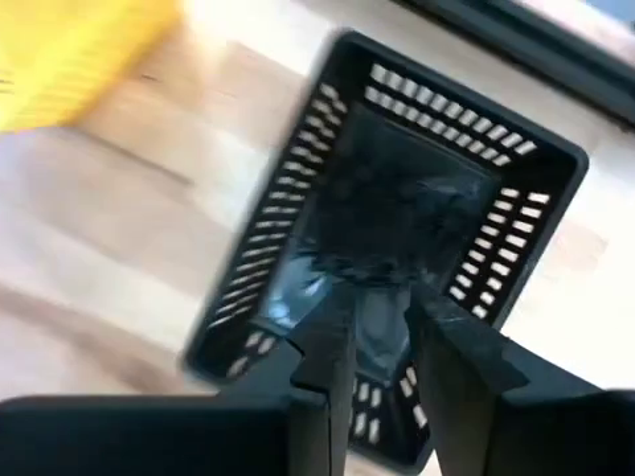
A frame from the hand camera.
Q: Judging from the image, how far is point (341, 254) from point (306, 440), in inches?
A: Straight line: 7.3 in.
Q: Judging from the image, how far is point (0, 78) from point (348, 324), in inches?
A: Straight line: 9.1 in.
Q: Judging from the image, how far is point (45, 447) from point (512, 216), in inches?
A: Straight line: 7.6 in.
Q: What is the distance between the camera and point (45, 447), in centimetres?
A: Its depth is about 3.6 cm.
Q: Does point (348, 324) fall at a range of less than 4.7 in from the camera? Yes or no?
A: Yes.
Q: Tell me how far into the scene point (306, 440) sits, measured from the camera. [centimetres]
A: 4.0 cm from the camera.
